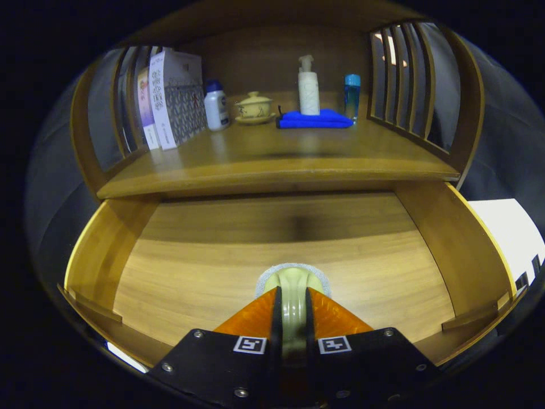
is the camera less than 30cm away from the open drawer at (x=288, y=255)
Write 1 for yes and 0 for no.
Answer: 1
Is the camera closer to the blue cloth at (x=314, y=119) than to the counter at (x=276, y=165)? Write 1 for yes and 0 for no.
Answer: 0
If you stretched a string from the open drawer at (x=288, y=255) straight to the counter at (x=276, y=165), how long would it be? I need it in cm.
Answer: 12.7
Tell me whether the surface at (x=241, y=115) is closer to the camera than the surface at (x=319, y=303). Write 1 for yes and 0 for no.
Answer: 0
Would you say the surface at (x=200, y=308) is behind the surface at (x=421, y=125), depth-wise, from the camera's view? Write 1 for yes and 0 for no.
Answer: 0
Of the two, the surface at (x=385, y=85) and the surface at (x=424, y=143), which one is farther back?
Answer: surface at (x=385, y=85)
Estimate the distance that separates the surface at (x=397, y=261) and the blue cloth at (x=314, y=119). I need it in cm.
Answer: 29.4
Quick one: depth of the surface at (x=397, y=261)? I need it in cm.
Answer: 19.3
